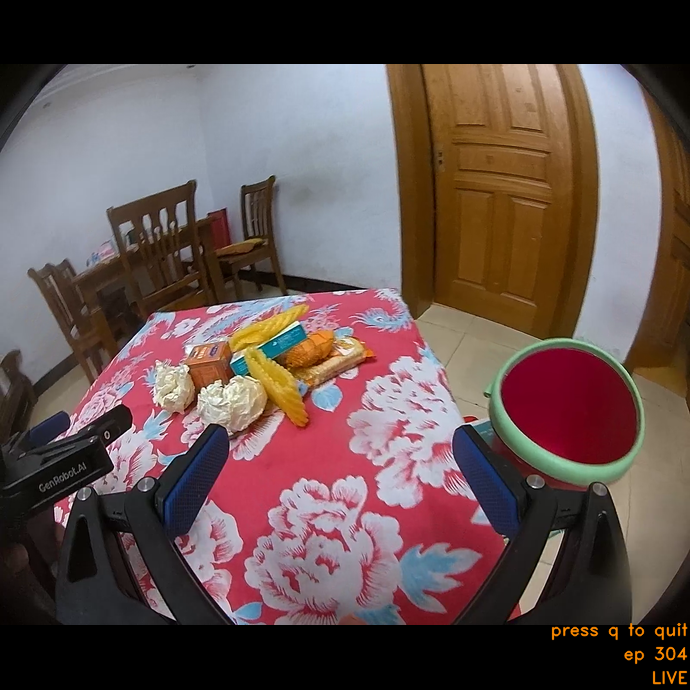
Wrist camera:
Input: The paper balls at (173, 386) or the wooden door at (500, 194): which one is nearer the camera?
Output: paper balls
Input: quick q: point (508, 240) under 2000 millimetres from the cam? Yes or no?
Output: Yes.
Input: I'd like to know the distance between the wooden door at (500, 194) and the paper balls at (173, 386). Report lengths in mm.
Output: 1524
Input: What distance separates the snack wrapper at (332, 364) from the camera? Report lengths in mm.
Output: 291
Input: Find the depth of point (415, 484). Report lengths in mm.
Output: 181
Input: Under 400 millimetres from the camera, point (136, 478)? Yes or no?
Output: Yes.
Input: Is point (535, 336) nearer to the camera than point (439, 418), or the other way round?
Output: point (439, 418)
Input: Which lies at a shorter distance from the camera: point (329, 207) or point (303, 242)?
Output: point (329, 207)
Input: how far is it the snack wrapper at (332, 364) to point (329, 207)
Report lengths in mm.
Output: 1478
